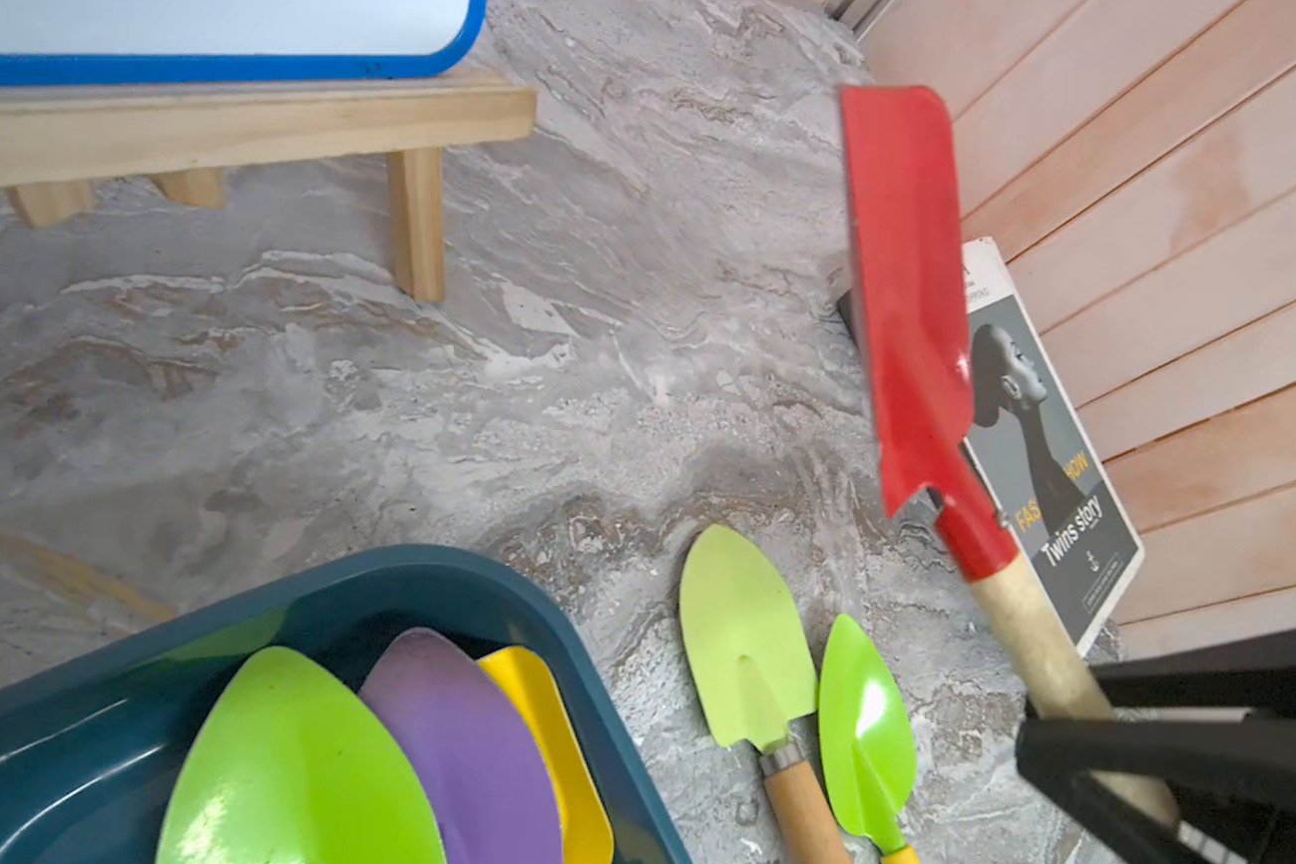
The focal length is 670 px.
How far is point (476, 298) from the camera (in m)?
0.291
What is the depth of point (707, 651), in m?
0.307
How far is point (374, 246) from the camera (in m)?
0.269
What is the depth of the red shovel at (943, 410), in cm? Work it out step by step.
Actual size ≈ 14.3 cm
Edges: (855, 87), (1013, 663)
Size in the image = √((1013 - 855)² + (663 - 87)²) = 597 px
Distance from the camera = focal length · actual size / size in the image = 670 · 14.3 / 597 = 16.0 cm
